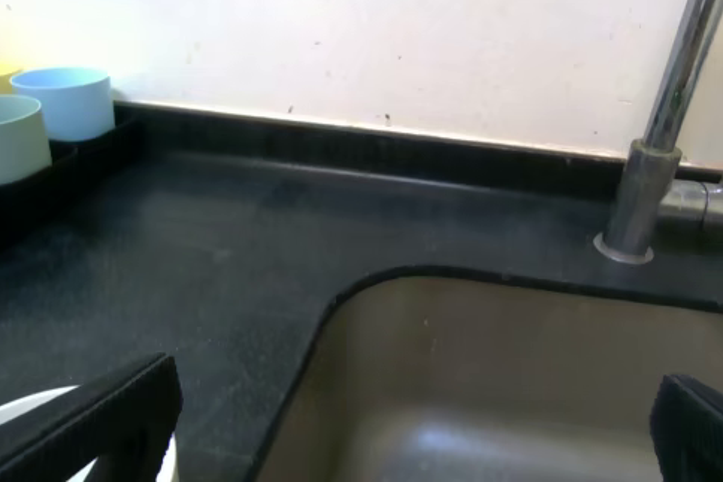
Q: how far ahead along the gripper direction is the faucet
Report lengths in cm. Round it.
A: 27
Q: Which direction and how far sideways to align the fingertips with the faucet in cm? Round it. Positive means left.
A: -18
